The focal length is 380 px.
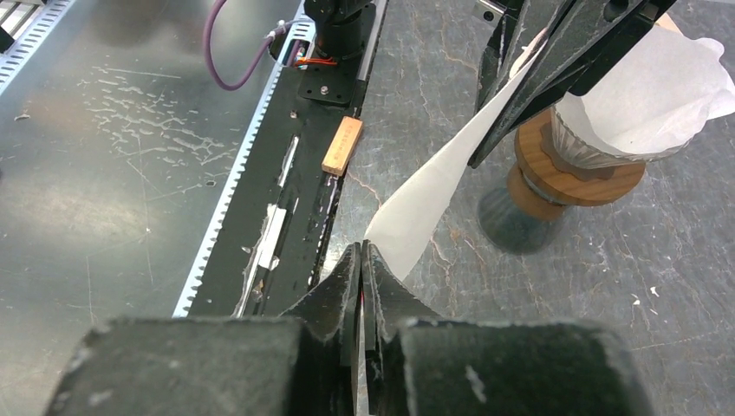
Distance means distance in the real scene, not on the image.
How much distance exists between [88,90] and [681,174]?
763 mm

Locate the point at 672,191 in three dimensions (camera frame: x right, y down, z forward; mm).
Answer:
(365, -21, 443)

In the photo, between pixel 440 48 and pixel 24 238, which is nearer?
pixel 24 238

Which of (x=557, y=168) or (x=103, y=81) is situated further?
(x=103, y=81)

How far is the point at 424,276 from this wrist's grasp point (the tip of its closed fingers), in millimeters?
260

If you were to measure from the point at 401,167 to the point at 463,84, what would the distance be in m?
0.16

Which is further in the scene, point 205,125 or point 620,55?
point 205,125

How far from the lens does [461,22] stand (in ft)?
1.84

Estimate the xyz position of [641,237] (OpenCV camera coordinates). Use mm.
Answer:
(310, 31, 417)

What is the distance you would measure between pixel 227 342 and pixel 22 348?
471 mm

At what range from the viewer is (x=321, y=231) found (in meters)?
0.42

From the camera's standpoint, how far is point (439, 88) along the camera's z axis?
50.5cm

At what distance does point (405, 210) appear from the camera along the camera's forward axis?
0.16 m

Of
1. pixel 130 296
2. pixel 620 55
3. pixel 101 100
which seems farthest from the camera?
pixel 101 100

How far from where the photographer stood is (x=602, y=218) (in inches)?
16.78

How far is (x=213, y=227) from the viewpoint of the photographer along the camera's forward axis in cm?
41.4

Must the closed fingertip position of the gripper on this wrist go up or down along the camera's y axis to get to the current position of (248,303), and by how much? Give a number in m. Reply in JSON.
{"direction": "down", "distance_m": 0.079}

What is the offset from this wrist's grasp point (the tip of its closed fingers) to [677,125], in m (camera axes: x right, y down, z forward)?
(0.190, -0.068, 0.075)

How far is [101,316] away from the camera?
0.37 meters

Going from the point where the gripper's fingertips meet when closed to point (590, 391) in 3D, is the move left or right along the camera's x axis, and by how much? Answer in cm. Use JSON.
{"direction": "right", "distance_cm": 2.0}

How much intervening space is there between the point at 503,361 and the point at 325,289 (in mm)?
68

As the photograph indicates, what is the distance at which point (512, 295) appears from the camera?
15.28 inches

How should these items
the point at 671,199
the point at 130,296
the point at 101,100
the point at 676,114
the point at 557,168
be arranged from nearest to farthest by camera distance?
the point at 676,114 < the point at 557,168 < the point at 130,296 < the point at 671,199 < the point at 101,100

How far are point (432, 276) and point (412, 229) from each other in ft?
0.79

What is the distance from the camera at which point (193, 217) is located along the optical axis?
0.42 meters

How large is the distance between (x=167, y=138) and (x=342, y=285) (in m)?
0.45

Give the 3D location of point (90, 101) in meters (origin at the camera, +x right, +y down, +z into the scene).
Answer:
(-0.359, -0.140, 0.484)
